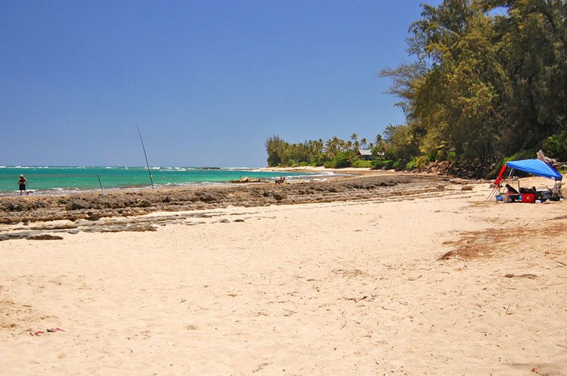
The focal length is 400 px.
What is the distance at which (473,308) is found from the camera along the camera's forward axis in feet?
15.6

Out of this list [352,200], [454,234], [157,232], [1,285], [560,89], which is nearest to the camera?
[1,285]

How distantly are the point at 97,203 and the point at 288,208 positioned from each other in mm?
8929

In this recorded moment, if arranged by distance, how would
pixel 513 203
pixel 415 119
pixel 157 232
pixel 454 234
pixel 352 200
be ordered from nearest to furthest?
pixel 454 234
pixel 157 232
pixel 513 203
pixel 352 200
pixel 415 119

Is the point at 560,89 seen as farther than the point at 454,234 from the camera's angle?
Yes

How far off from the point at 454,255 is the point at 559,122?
1056 inches

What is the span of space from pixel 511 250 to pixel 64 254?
29.7ft

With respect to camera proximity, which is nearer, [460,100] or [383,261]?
[383,261]

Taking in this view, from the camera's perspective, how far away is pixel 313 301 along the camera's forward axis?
5654 millimetres

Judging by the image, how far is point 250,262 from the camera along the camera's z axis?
8049 mm

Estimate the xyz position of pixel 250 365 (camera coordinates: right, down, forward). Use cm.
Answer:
(-32, 175, 391)

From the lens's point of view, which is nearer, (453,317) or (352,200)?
(453,317)

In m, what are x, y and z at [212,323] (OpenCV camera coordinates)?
(-0.90, 1.72, 4.99)

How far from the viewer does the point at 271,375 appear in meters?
3.71

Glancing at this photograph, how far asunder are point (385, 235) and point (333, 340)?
6.12 m

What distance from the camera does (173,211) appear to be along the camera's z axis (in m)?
17.4

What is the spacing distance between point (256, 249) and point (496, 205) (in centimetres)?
1019

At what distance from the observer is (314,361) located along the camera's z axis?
393 centimetres

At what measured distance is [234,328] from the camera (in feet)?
15.8

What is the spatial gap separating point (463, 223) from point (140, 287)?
8.72 meters

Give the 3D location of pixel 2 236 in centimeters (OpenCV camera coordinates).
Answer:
(-765, 132, 1068)

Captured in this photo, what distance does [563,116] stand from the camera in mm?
27800

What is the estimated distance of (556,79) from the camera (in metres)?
26.1
